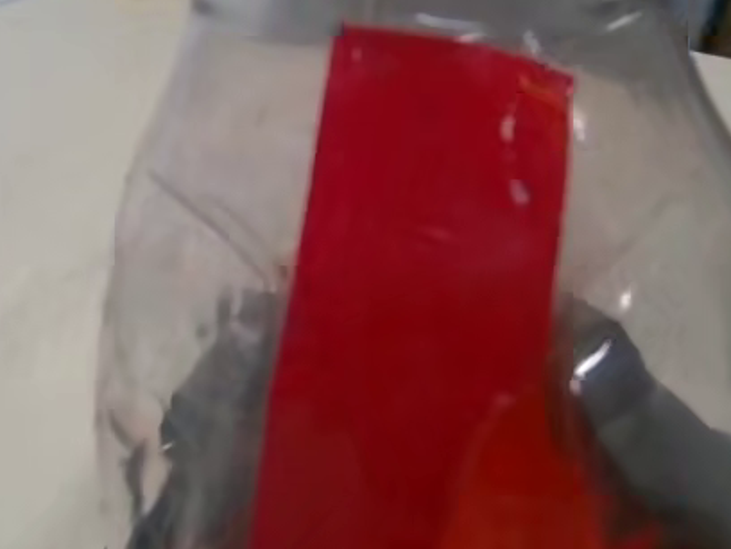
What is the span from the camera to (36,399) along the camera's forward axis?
267 millimetres

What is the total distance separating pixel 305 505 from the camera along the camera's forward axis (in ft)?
0.294

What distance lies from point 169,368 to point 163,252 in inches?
2.61

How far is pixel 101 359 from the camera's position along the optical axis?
0.257 m

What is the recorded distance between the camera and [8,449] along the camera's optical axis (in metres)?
0.250

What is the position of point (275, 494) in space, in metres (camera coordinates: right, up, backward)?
(-0.012, -0.028, -0.092)

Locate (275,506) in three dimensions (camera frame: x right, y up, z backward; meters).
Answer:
(-0.011, -0.029, -0.088)

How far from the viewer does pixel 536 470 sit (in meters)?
0.098

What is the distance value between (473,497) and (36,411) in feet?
0.727

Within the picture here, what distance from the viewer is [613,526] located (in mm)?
82

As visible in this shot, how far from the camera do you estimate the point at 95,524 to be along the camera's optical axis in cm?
23.1

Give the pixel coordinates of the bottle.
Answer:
(436, 345)

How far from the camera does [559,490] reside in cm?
9.0
